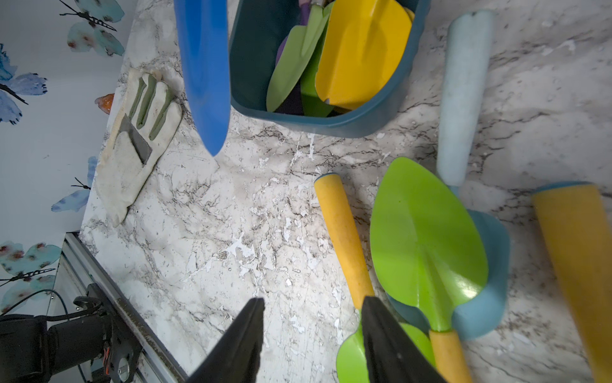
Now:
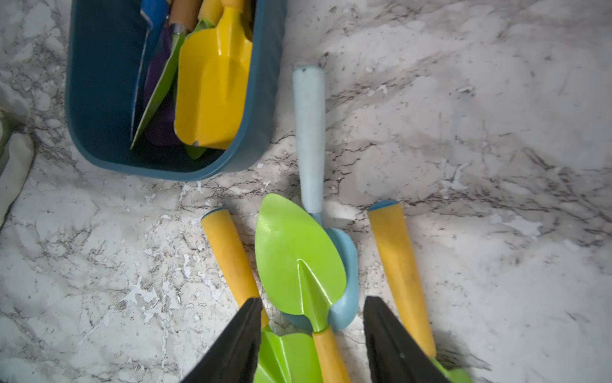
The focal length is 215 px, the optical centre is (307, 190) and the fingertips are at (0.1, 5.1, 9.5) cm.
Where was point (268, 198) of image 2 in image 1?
[396, 163]
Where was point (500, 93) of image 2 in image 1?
out of view
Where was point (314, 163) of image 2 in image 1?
[465, 126]
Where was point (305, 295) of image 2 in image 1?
[424, 284]
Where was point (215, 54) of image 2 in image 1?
[358, 15]
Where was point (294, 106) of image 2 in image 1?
[448, 60]
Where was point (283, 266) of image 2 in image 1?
[401, 245]
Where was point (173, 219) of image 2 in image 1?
[281, 183]
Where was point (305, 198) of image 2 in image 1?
[443, 168]
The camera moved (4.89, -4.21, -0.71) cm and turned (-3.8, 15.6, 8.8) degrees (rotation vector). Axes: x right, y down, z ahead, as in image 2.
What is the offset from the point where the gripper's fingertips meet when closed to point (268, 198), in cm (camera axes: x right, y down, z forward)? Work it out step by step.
Match in image 1: (396, 163)
Lens distortion: small
Corrected for the turn = (396, 163) rotated by (3.8, -15.6, -8.8) degrees = (328, 142)
Disparity in x = 328 - 268 = 60 px
Pixels from centre = 328 - 307 = 21 px
Depth = (focal length * move right - pixels from centre * move ahead) / disparity = (215 * 4.89 - 21 * (-0.71)) / 60 = (1051.35 - (-14.91)) / 60 = 1066.26 / 60 = 17.8 cm
Right of the camera = (x - centre x) * depth / focal length = (268 - 307) * 17.8 / 215 = -3.2 cm
Down from the camera = (y - centre y) * depth / focal length = (198 - 190) * 17.8 / 215 = 0.7 cm
From the fingertips = (right, down, depth) - fingertips = (-3.2, 0.7, 17.8) - (0.1, 5.1, 9.5) = (-3.3, -4.4, 8.3) cm
Would closing now pinch that exact spot? no
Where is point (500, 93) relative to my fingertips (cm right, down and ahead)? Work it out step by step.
Match in image 1: out of view, so can't triangulate
Estimated depth ≈ 16.1 cm
Right of the camera ≈ 14.6 cm
Down from the camera ≈ -6.8 cm
From the fingertips = (right, down, depth) - fingertips = (14.6, -6.8, 16.1) - (0.1, 5.1, 9.5) = (14.5, -11.9, 6.6) cm
Would closing now pinch that exact spot? no
